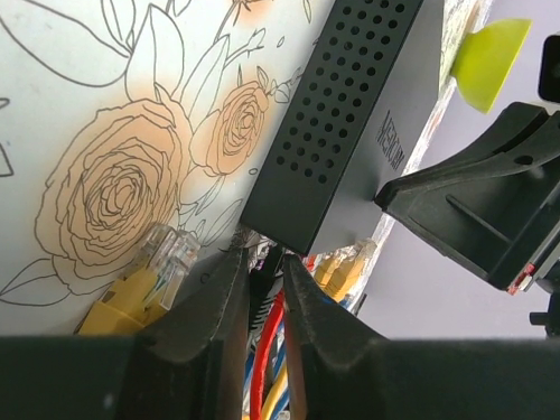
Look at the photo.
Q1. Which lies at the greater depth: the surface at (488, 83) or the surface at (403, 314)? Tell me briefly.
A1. The surface at (403, 314) is more distant.

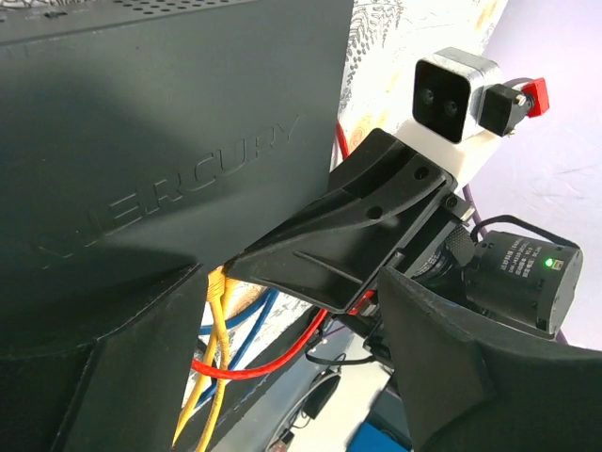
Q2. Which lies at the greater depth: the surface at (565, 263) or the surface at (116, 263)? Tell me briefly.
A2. The surface at (565, 263) is more distant.

